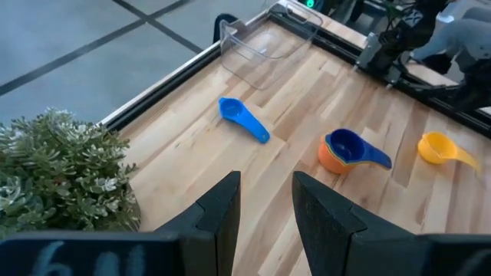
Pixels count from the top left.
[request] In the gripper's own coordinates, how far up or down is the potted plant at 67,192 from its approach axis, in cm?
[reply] 6.1cm down
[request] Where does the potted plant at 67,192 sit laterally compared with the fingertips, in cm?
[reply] 16.9cm left
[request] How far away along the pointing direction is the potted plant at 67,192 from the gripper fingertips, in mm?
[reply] 91mm
